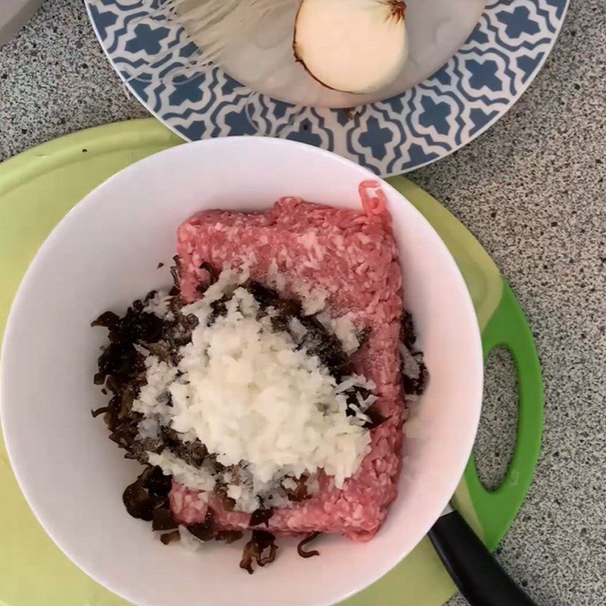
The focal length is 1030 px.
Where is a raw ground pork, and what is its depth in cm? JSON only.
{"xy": [349, 285], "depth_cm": 52.3}
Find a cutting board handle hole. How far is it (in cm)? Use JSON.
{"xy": [496, 418], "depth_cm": 59.6}
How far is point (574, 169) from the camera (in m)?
0.589
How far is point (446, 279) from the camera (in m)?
0.520
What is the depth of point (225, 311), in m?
0.524
